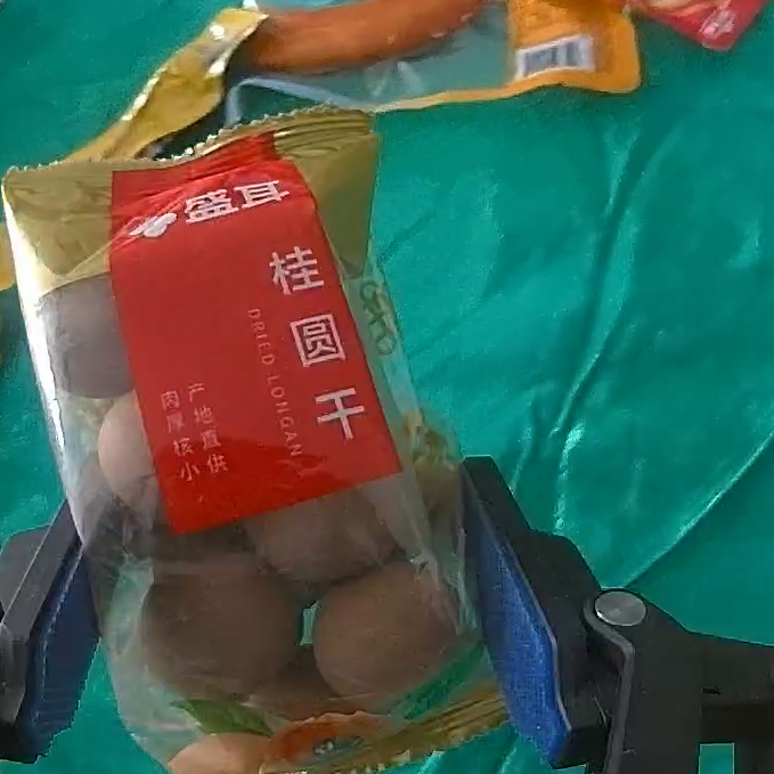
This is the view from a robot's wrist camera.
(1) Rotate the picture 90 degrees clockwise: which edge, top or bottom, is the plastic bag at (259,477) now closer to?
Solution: top
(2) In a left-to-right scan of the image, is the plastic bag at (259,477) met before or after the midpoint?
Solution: before
